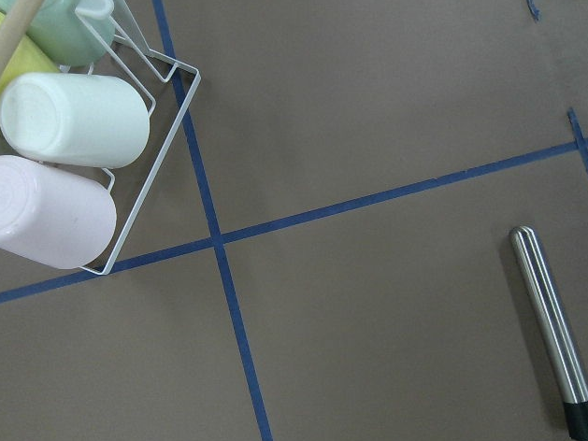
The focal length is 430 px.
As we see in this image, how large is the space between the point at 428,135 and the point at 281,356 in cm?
27.1

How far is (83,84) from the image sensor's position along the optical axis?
301mm

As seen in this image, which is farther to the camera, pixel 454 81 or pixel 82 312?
pixel 454 81

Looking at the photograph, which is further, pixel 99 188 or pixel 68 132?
pixel 99 188

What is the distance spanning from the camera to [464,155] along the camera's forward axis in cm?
45.6

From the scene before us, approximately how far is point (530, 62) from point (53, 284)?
1.793 feet

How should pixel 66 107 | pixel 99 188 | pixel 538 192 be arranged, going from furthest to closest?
pixel 538 192, pixel 99 188, pixel 66 107

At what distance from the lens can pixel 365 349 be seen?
424 mm

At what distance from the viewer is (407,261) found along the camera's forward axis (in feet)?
1.44

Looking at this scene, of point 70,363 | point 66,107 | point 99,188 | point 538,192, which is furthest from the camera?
point 538,192

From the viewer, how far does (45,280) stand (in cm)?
42.0

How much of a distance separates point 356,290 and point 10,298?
33.4 cm

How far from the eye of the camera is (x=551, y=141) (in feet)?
1.52

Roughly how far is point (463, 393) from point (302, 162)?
0.28 metres

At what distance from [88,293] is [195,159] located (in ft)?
0.55

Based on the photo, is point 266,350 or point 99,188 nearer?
point 99,188

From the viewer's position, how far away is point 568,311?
438 mm

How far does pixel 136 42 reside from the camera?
43.1cm

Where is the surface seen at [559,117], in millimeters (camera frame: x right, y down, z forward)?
(286, -111, 467)

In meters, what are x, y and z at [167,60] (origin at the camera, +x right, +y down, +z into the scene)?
(-0.129, -0.165, 0.448)

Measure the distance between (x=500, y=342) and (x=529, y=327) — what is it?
0.03 metres

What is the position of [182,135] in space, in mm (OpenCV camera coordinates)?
(-114, -87, 446)

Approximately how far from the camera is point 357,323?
427 millimetres
